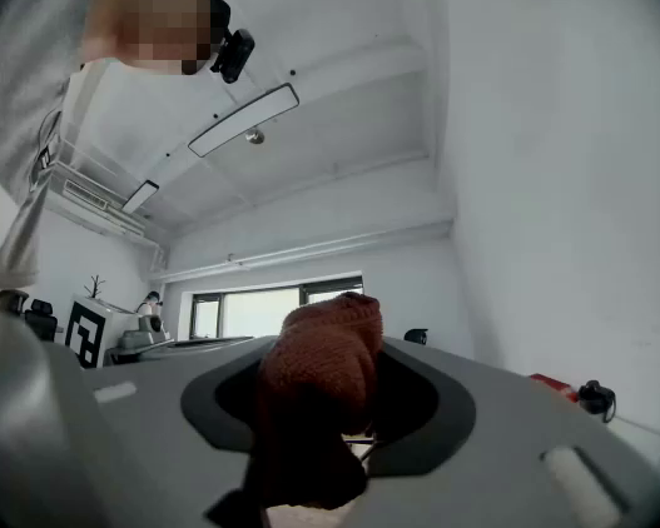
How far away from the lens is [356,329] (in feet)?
0.279

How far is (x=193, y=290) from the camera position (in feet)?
10.781

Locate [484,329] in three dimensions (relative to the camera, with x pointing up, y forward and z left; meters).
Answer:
(-0.591, 1.334, -1.314)

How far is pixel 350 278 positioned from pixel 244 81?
8.530ft

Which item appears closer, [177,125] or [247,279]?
[177,125]

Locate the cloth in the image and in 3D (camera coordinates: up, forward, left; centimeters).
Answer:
(317, 390), at (-5.2, 7.0, 0.5)

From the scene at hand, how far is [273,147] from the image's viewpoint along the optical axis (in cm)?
211.6

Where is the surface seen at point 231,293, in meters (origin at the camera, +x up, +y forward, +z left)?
(-0.560, 3.236, 1.802)

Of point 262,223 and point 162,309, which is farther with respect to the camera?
point 162,309

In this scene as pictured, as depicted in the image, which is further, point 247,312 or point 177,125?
point 247,312

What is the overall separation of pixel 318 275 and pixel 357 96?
7.120 ft

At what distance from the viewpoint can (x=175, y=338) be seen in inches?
122.13

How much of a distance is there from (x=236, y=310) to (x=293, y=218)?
1.950 meters

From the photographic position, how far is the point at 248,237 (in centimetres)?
274.2

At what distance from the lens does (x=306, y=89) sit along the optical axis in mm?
1451

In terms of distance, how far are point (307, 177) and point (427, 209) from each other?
176.1cm

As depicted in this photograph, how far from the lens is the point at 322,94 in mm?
1509

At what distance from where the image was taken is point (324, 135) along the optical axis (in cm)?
204.0
